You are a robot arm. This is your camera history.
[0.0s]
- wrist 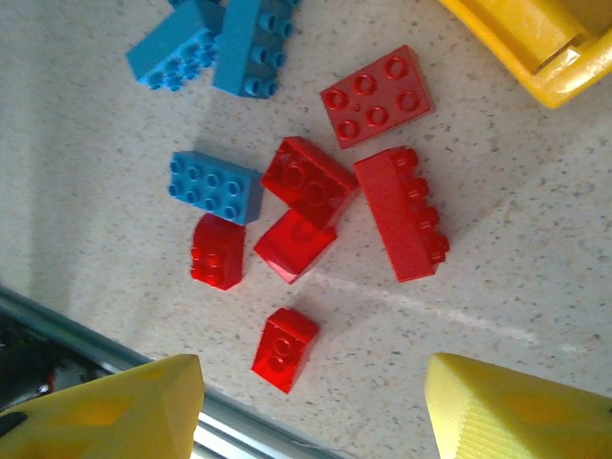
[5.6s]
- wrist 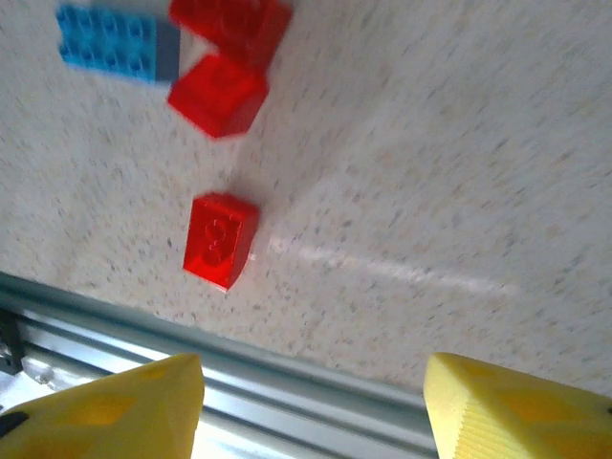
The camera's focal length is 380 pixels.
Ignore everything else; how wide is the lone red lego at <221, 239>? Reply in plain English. 35 mm or so.
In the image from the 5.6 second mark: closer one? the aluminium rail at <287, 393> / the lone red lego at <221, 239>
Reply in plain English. The lone red lego is closer to the camera.
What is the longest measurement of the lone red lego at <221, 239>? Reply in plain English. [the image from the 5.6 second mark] Probably 51 mm.
